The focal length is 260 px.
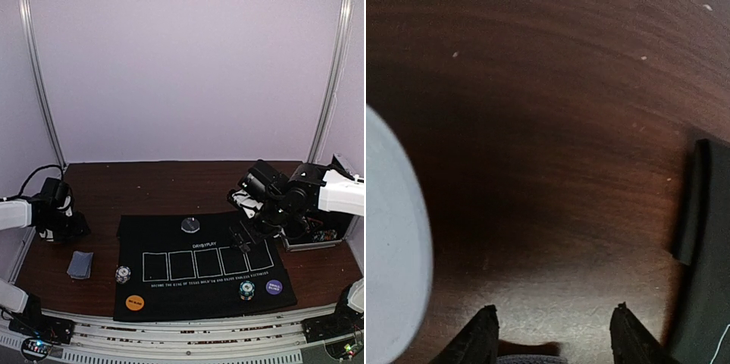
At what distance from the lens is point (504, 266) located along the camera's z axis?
5.33 inches

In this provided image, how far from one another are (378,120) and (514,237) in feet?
0.30

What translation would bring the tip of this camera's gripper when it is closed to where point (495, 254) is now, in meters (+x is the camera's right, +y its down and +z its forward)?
(-0.032, -0.015, 0.043)

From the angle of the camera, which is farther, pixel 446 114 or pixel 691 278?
pixel 691 278

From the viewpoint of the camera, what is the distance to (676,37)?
0.17m

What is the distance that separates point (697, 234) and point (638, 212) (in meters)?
0.05

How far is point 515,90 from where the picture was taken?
5.52 inches

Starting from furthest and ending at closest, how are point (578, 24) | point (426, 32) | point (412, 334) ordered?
1. point (578, 24)
2. point (426, 32)
3. point (412, 334)

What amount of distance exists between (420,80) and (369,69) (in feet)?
0.12

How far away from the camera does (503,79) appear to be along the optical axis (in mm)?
139

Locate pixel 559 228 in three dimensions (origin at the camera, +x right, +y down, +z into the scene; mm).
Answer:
(7, 26, 144)

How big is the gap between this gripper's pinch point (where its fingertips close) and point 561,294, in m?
0.05

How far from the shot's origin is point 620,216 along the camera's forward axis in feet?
0.50

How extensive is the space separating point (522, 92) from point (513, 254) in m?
0.09

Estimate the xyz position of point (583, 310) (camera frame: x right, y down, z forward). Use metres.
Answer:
(0.022, 0.081, 0.146)

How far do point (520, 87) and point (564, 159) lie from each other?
0.162 feet

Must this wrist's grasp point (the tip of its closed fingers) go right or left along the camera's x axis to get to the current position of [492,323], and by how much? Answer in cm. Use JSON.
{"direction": "left", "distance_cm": 2.4}

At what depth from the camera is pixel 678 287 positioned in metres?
0.16

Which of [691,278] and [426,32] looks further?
[691,278]

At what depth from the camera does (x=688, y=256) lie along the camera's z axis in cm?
15.3

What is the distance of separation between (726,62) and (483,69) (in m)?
0.23

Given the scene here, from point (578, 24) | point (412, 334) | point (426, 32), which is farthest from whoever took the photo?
point (578, 24)

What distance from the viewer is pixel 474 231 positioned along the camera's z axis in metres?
0.13

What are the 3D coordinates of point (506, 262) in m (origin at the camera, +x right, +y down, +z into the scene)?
(-0.023, 0.044, 0.136)

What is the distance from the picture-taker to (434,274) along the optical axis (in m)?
0.13

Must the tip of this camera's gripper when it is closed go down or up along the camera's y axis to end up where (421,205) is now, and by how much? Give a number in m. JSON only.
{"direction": "up", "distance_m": 0.048}

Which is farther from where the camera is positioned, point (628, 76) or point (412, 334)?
point (628, 76)
